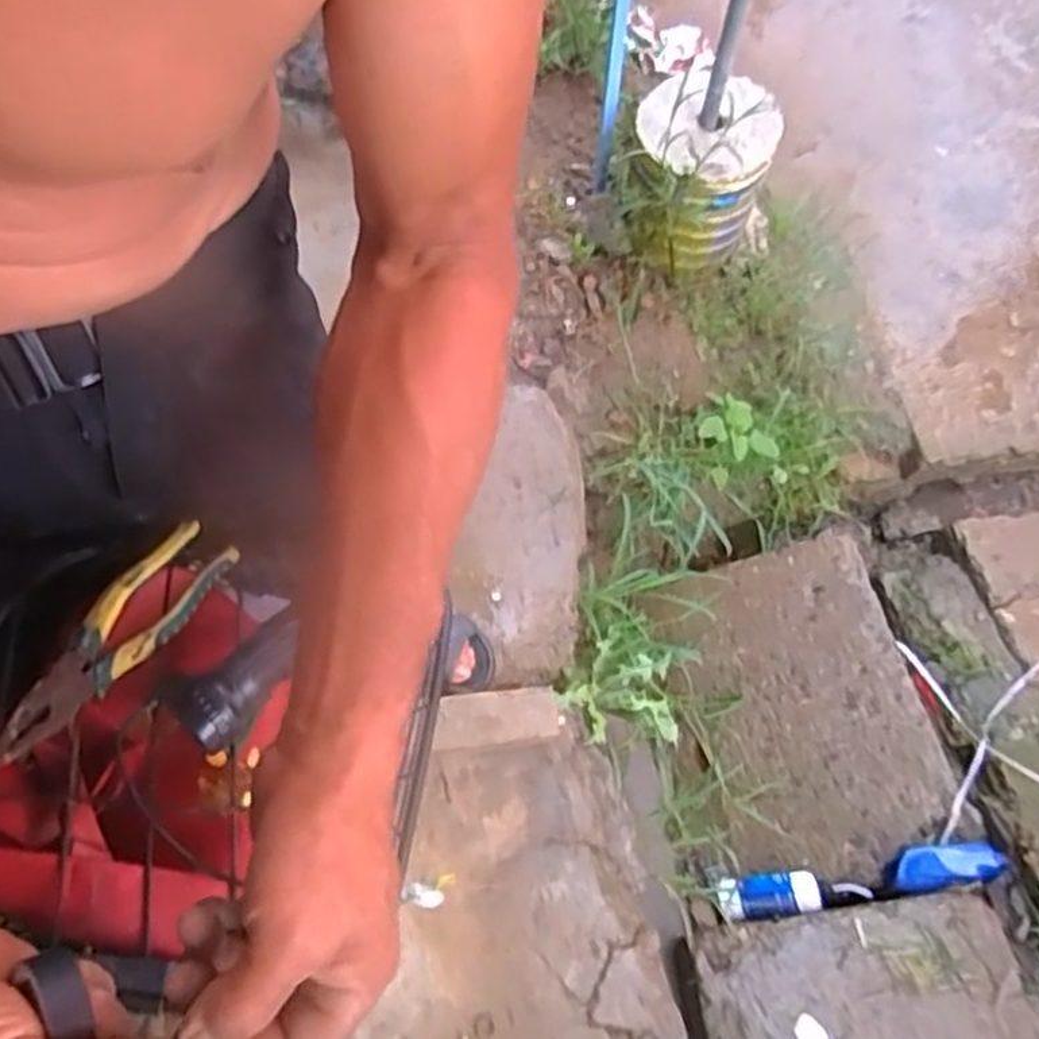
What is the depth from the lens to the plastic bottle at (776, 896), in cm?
140.3
